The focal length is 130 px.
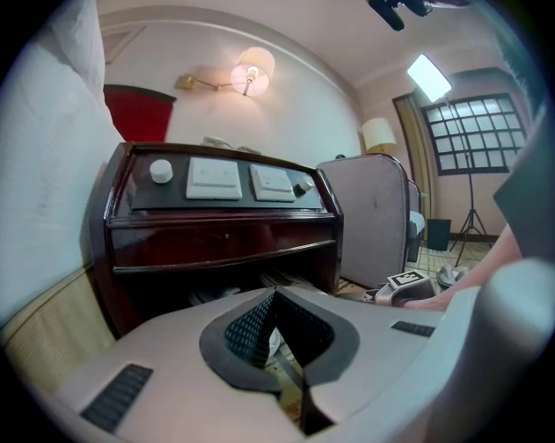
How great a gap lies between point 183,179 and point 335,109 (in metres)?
1.90

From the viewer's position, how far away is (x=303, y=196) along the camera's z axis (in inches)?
12.06

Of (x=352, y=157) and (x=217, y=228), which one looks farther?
(x=352, y=157)

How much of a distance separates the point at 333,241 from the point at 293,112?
1.11 metres

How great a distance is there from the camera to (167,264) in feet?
0.48

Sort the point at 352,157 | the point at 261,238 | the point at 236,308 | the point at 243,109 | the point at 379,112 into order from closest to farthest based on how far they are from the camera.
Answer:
the point at 236,308, the point at 261,238, the point at 352,157, the point at 243,109, the point at 379,112

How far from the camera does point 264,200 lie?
0.24 metres

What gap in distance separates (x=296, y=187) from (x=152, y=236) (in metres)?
0.29

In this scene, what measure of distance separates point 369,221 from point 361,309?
2.014 ft

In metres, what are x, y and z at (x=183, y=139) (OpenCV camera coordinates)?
(-0.481, -0.423, 0.531)

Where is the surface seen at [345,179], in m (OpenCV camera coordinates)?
(0.361, -0.221, 0.651)

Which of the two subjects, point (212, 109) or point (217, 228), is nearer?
point (217, 228)

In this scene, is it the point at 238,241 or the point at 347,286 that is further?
the point at 347,286

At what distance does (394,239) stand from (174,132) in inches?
45.00

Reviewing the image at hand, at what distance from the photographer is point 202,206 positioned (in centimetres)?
18.3

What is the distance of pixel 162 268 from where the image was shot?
0.467 feet

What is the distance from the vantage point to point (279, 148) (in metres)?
0.84

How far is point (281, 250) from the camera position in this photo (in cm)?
24.5

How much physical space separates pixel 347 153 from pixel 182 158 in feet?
5.47

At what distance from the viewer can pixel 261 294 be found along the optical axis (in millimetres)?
95

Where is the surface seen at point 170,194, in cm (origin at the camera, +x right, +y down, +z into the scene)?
(-15.8, -3.9, 16.3)

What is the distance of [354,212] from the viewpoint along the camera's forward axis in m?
0.62

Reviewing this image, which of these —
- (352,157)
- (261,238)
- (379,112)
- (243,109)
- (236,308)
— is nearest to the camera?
(236,308)
